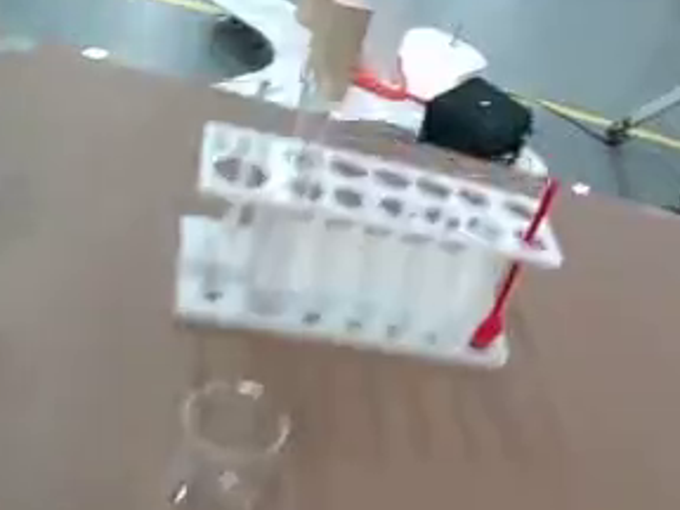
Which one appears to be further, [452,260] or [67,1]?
[67,1]

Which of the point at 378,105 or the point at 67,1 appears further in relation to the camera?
the point at 67,1

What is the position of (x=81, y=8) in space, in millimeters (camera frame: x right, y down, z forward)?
(-670, -646, 2565)

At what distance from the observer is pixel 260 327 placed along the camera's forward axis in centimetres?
57.4

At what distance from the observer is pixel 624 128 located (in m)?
2.884

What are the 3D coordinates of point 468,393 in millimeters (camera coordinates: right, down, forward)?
(84, 90, 582)

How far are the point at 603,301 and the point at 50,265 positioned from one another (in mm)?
411

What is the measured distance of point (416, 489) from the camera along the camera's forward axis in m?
0.503

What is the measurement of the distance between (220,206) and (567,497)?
0.315 metres

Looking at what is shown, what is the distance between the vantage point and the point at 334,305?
595 millimetres

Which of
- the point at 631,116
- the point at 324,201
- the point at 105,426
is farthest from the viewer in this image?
the point at 631,116

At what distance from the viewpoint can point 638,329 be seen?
0.701 meters

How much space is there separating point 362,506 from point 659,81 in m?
3.430

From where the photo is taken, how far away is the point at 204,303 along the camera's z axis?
1.871ft

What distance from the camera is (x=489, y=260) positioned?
0.573 meters

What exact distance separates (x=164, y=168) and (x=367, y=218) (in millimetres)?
216

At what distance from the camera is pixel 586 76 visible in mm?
3346
